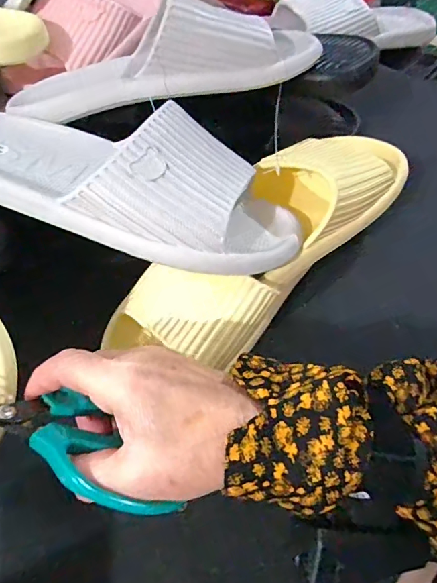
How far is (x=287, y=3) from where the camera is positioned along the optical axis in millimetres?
590

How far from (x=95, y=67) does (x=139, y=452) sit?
37.2cm

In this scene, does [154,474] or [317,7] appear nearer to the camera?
[154,474]

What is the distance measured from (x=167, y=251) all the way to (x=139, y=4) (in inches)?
13.51

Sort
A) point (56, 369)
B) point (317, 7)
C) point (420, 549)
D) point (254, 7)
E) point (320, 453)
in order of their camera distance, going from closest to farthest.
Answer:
1. point (320, 453)
2. point (56, 369)
3. point (420, 549)
4. point (317, 7)
5. point (254, 7)

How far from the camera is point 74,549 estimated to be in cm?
29.6

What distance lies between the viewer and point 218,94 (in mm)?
377

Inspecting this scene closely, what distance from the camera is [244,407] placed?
229 mm

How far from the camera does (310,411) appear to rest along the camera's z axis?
0.722ft

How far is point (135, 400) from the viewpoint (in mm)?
218

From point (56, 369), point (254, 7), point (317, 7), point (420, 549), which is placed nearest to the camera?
point (56, 369)

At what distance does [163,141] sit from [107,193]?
5.4 cm

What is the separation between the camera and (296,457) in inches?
8.63

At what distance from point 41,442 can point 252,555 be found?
0.148 meters

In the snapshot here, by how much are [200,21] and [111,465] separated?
1.040 ft

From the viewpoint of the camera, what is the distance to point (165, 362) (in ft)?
0.780

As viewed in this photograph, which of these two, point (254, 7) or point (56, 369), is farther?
point (254, 7)

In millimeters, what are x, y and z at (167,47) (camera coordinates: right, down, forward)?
(-40, -191, 342)

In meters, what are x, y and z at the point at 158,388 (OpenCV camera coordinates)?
(-0.029, 0.046, 0.222)

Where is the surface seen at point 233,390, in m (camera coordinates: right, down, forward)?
(0.007, 0.050, 0.238)

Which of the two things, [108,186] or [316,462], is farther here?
[108,186]

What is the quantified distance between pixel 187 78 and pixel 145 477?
0.297 metres

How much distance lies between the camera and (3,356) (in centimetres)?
25.2
